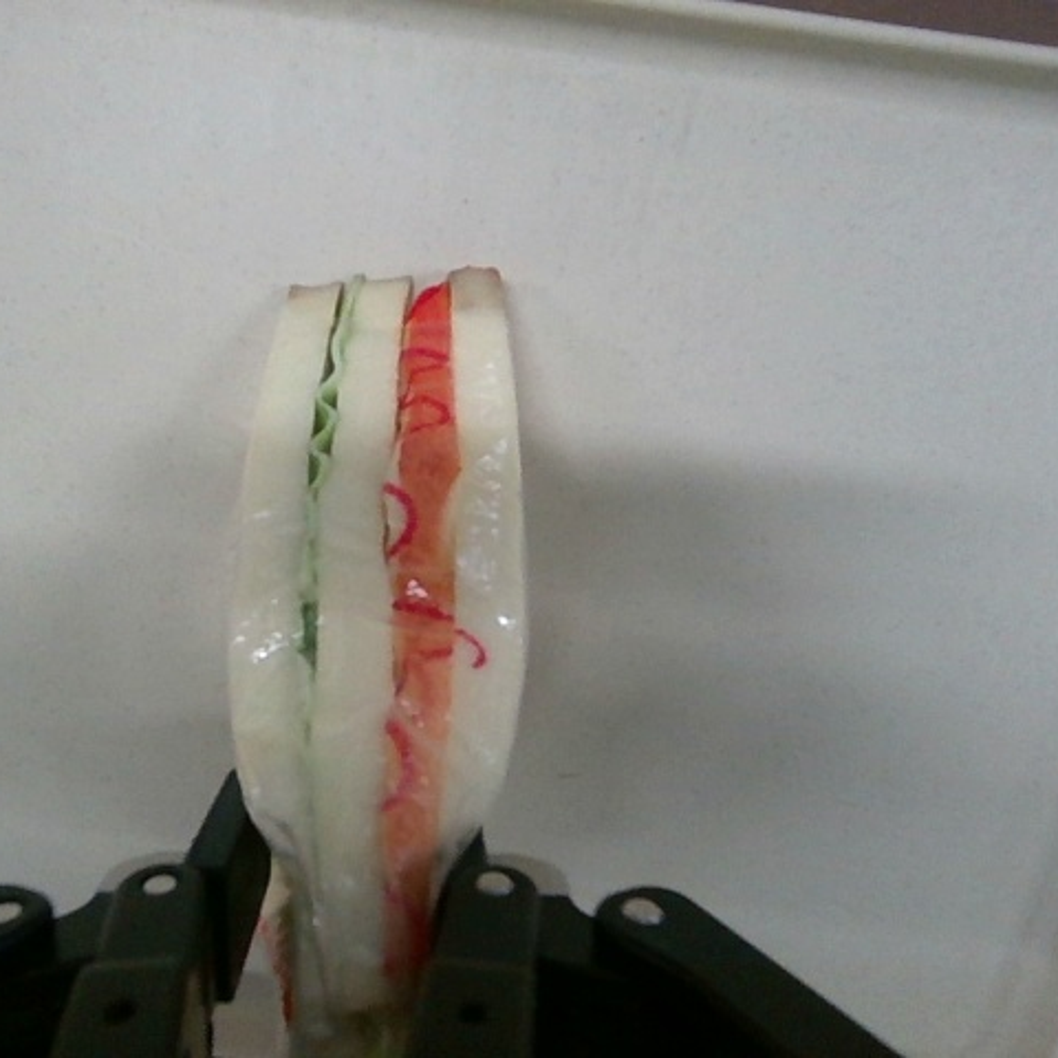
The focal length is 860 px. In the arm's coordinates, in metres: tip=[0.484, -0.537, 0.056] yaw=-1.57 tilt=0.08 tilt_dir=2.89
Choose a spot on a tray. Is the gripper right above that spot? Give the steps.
Tray: pixel (805, 252)
Where the gripper would land: (354, 814)
Gap right in the picture ~ 0.097 m
Gap up in the picture ~ 0.105 m
Picture right, in the arm's axes = (cos(yaw), sin(yaw)) = (cos(-1.57), sin(-1.57)) = (0.001, -1.000)
Picture up, in the arm's axes = (-sin(yaw), cos(yaw)) = (1.000, 0.001)
Move = gap right * picture right + gap up * picture up = 0.097 * (0.001, -1.000) + 0.105 * (1.000, 0.001) = (0.105, -0.097) m
Target = tip + move = (0.484, -0.537) + (0.105, -0.097) = (0.589, -0.634) m
Distance to move = sqrt(0.105**2 + (-0.097)**2) = 0.143 m
Lined up (within 0.02 m)? 0.143 >= 0.02, so no
